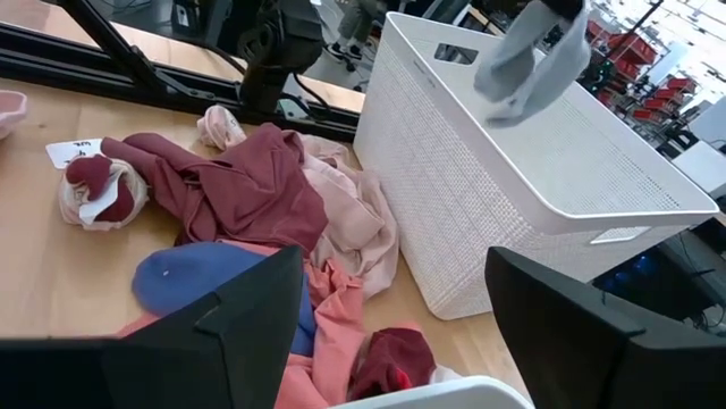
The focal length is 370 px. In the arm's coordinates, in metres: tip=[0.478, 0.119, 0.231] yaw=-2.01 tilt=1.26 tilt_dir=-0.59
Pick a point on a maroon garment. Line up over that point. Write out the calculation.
Maroon garment: pixel (241, 197)
Spot straight below the gripper: below the image
Offset right in the image ≈ -0.056 m
Offset up in the image ≈ 0.199 m
Image right, in the arm's axes = (cos(yaw), sin(yaw)) = (cos(-2.01), sin(-2.01)) = (-0.425, -0.905)
Image up, in the arm's axes = (-sin(yaw), cos(yaw)) = (0.905, -0.425)
Move = offset right * image right + offset up * image up = -0.056 * (-0.425, -0.905) + 0.199 * (0.905, -0.425) = (0.204, -0.034) m
New position = tip + move = (0.478, 0.119) + (0.204, -0.034) = (0.682, 0.085) m
Distance to move = sqrt(0.204^2 + (-0.034)^2) = 0.207 m
Lined up before moving (within 0.02 m)? 0.207 >= 0.02, so no
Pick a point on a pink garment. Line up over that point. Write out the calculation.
Pink garment: pixel (359, 239)
Spot straight below the gripper: below the image
Offset right in the image ≈ 0.079 m
Offset up in the image ≈ 0.225 m
Image right, in the arm's axes = (cos(yaw), sin(yaw)) = (cos(-2.01), sin(-2.01)) = (-0.425, -0.905)
Image up, in the arm's axes = (-sin(yaw), cos(yaw)) = (0.905, -0.425)
Move = offset right * image right + offset up * image up = 0.079 * (-0.425, -0.905) + 0.225 * (0.905, -0.425) = (0.170, -0.167) m
New position = tip + move = (0.478, 0.119) + (0.170, -0.167) = (0.648, -0.048) m
Distance to move = sqrt(0.170^2 + (-0.167)^2) = 0.238 m
Lined up before moving (within 0.02 m)? 0.238 >= 0.02, so no
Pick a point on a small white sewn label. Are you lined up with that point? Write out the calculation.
Small white sewn label: pixel (89, 209)
Spot straight below the gripper: below the image
Offset right in the image ≈ -0.153 m
Offset up in the image ≈ 0.133 m
Image right, in the arm's axes = (cos(yaw), sin(yaw)) = (cos(-2.01), sin(-2.01)) = (-0.425, -0.905)
Image up, in the arm's axes = (-sin(yaw), cos(yaw)) = (0.905, -0.425)
Move = offset right * image right + offset up * image up = -0.153 * (-0.425, -0.905) + 0.133 * (0.905, -0.425) = (0.185, 0.082) m
New position = tip + move = (0.478, 0.119) + (0.185, 0.082) = (0.663, 0.201) m
Distance to move = sqrt(0.185^2 + 0.082^2) = 0.202 m
Lined up (within 0.02 m)? 0.202 >= 0.02, so no
